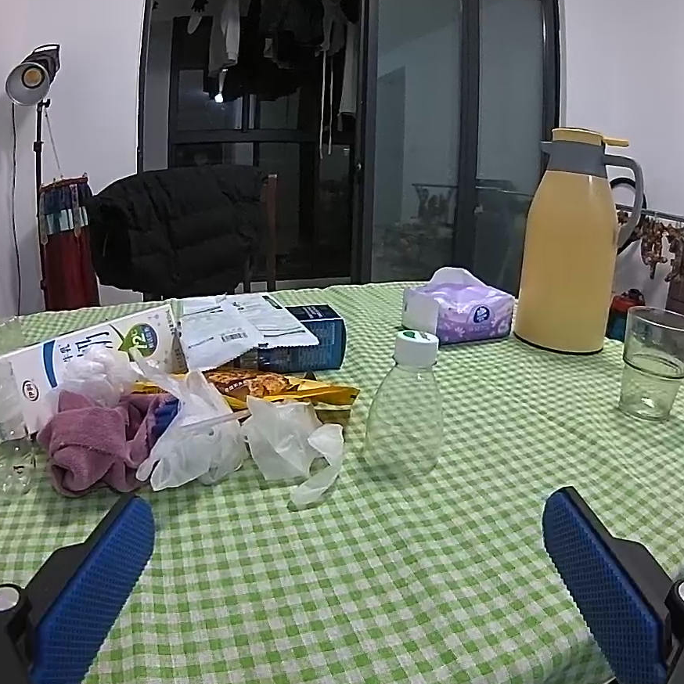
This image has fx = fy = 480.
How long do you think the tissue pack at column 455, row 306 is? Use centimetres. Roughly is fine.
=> approx. 16 cm
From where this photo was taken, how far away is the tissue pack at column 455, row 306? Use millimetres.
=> approx. 611 mm
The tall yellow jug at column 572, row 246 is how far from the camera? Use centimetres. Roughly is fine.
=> approx. 58 cm
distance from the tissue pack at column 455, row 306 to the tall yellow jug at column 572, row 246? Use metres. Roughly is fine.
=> approx. 0.18 m
